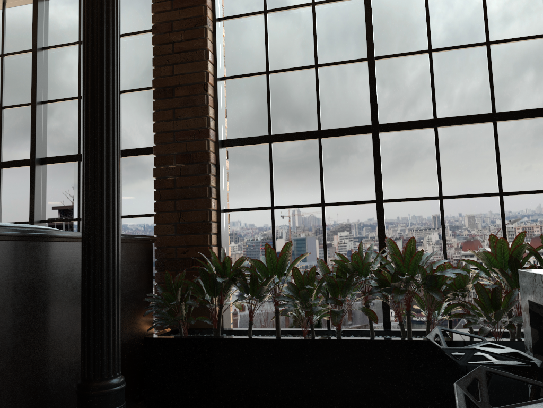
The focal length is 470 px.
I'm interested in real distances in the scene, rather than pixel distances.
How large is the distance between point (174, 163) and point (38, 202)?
1400 millimetres

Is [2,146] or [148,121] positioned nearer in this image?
[148,121]

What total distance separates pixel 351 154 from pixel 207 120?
1.13m

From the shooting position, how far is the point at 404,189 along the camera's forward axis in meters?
3.39

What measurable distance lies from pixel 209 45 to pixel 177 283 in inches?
73.0

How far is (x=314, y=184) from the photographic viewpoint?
140 inches

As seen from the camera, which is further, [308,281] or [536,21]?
[536,21]

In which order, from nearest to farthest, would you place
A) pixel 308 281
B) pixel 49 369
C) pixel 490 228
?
pixel 49 369 → pixel 308 281 → pixel 490 228

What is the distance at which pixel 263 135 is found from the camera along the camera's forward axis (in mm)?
3672

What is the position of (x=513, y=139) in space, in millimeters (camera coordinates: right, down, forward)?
(1663, -443, 3237)

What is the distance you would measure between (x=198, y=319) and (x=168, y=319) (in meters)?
0.23

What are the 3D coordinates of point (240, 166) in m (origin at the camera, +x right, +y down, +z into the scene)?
(-0.25, -0.30, 3.71)

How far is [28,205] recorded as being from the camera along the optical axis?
418 centimetres

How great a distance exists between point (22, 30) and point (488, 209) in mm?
4304

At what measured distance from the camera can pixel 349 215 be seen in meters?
3.47

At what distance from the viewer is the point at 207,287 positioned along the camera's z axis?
3196 mm

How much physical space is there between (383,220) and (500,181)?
83cm

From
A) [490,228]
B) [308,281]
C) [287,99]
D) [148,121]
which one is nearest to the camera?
[308,281]

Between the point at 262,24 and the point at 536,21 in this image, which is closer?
the point at 536,21

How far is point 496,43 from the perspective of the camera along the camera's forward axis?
3.31m

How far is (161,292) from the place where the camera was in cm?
318

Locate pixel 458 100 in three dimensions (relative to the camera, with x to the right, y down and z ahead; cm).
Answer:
(134, -73, 335)

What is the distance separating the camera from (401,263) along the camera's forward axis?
280cm
